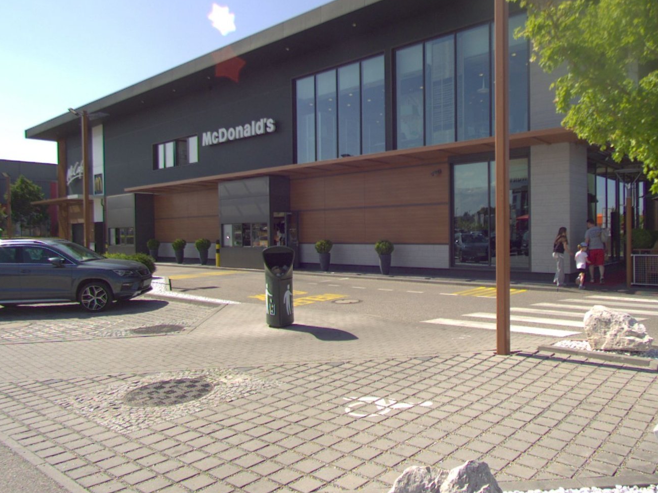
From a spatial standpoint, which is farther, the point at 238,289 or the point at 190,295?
the point at 238,289

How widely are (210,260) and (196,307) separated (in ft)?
47.2

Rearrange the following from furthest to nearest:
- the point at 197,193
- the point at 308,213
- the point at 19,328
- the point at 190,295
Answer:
the point at 197,193 > the point at 308,213 > the point at 190,295 > the point at 19,328

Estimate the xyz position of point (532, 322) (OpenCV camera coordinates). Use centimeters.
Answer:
(343, 124, 823)

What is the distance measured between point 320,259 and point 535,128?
31.4 feet

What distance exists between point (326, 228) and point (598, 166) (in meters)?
11.1

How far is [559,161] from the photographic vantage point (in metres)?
13.6

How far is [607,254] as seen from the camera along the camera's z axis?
13.2 metres

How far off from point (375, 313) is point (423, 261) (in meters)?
7.23

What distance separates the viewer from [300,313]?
10103mm

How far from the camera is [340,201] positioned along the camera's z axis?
19536 mm

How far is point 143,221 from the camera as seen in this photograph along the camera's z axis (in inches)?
1155

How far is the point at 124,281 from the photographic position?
11676 mm

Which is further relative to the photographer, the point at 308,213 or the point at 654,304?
the point at 308,213

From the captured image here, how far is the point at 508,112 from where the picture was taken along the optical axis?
19.9 feet

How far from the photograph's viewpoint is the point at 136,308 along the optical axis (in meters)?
11.9

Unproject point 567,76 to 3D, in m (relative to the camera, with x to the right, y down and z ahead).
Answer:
(1.27, -0.89, 2.57)

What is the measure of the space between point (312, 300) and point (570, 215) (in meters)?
7.48

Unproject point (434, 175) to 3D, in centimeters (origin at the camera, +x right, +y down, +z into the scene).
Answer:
(349, -229, 1628)

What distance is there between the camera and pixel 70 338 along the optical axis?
352 inches

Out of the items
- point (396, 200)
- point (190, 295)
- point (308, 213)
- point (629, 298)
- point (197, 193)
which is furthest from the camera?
point (197, 193)

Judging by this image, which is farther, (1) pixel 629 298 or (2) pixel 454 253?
(2) pixel 454 253

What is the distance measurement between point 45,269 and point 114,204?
20286 millimetres
